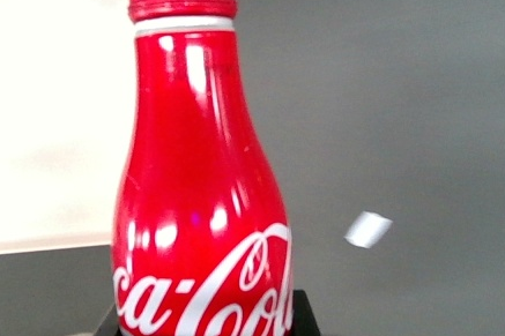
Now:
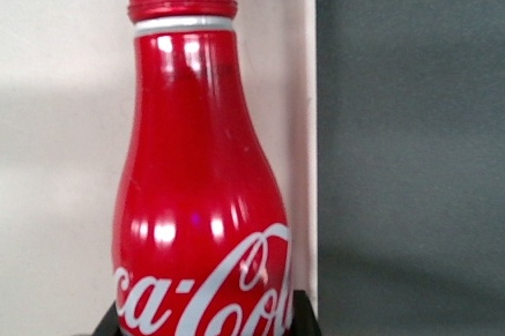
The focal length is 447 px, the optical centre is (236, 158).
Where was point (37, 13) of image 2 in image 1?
[21, 26]
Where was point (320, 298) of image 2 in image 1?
hidden
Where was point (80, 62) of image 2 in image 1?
[47, 52]
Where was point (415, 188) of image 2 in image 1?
hidden
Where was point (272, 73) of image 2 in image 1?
hidden
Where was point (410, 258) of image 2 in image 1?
hidden
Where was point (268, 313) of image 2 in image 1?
moved
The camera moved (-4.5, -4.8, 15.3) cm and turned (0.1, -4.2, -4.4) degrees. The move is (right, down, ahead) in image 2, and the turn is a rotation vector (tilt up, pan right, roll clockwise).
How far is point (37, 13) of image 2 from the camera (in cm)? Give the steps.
In image 1: (21, 26)
Lens distortion: small
Without the rotation = (21, 26) rotated by (-0.1, 4.2, 4.4) degrees = (70, 17)
Parallax in x = 70 − 37 = 33 px
Pixels from centre = 70 − 236 = -166 px
Depth = (focal length × move right − pixels from centre × move ahead) ÷ parallax = (447 × (-4.5) − (-166) × 15.3) ÷ 33 = (-2011.5 − (-2539.8)) ÷ 33 = 528.3 ÷ 33 = 16.0 cm
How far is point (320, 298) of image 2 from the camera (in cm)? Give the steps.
In image 1: hidden, so can't triangulate
Estimated depth ≈ 18.4 cm
